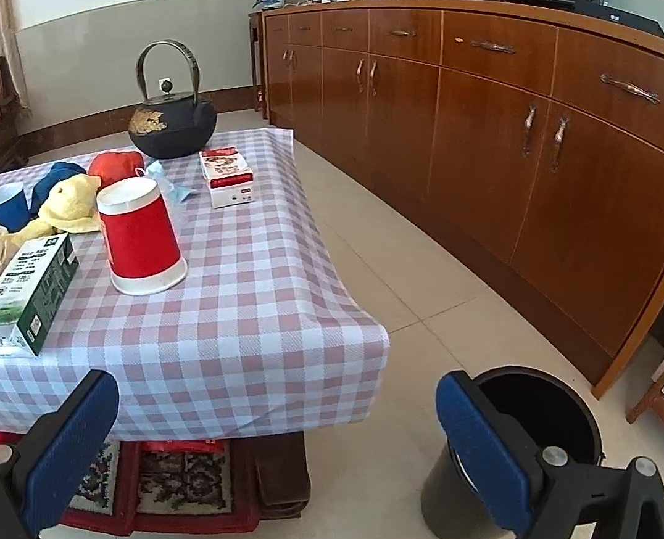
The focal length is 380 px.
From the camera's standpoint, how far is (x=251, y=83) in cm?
261.5

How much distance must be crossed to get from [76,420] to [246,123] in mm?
2549

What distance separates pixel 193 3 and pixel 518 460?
292.7cm

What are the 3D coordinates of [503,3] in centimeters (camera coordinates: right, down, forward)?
(43.9, -62.1, 67.3)

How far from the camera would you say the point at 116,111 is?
2244mm

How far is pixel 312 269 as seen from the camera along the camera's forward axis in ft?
1.099

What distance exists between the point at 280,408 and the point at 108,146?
2466mm

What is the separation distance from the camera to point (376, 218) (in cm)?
133.7

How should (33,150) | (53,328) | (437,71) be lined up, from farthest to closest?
(33,150) > (437,71) > (53,328)

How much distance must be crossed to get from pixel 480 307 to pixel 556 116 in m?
0.529

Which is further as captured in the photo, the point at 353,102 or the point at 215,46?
the point at 215,46

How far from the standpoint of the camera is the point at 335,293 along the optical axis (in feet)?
1.071

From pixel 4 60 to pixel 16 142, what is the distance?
0.632 m

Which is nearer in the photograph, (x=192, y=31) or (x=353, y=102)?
(x=353, y=102)

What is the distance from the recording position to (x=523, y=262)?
90.0 cm

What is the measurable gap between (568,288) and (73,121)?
116.91 inches

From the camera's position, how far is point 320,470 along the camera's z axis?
605 mm

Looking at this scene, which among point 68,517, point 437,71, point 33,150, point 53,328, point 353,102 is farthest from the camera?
point 33,150

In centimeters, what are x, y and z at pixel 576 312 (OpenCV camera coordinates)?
(59.2, 10.3, 76.9)

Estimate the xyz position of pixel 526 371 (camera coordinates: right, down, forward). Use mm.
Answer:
(295, 150, 500)

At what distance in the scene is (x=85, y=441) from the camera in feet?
0.242

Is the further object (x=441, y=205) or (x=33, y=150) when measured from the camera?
(x=33, y=150)

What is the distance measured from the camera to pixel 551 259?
81.3cm
